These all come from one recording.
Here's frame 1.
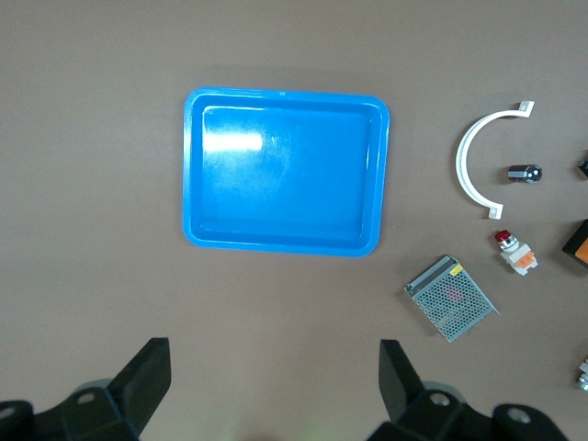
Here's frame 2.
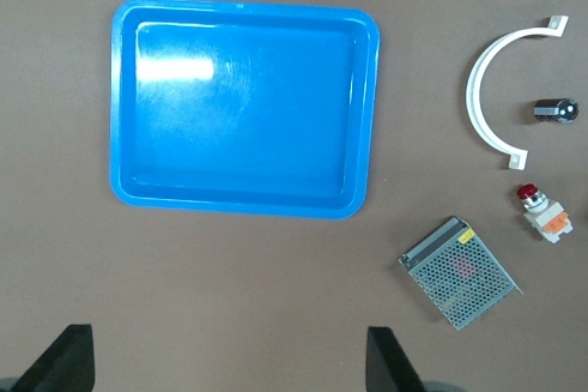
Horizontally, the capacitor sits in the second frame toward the right.
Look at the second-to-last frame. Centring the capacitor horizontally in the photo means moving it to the left.
